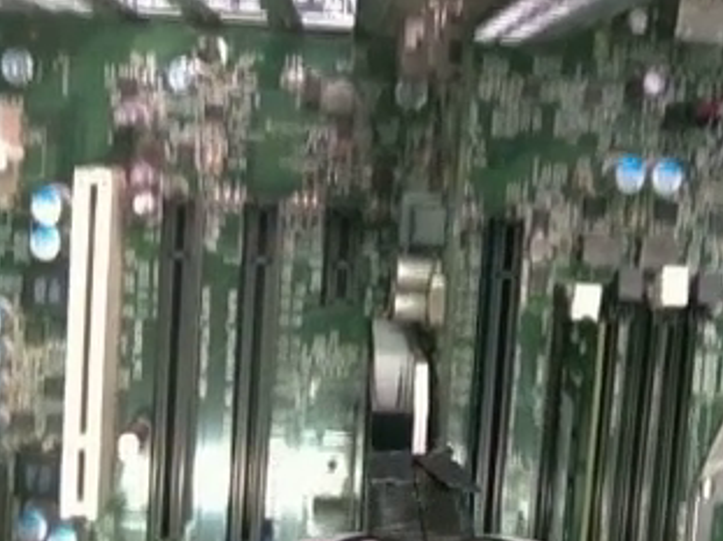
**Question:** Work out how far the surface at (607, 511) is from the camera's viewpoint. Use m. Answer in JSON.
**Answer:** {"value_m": 0.246}

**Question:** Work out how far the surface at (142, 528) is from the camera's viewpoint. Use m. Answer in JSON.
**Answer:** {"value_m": 0.243}

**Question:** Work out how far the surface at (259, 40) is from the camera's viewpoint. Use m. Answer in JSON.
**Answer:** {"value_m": 0.229}

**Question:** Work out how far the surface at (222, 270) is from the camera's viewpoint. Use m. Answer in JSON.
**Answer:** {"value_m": 0.236}

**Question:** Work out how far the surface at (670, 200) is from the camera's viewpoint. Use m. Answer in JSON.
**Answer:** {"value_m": 0.236}

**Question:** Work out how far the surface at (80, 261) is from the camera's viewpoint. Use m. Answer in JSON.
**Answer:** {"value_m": 0.224}

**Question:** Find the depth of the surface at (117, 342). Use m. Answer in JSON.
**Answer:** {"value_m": 0.235}

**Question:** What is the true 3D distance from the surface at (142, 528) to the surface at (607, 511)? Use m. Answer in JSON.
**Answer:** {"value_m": 0.122}

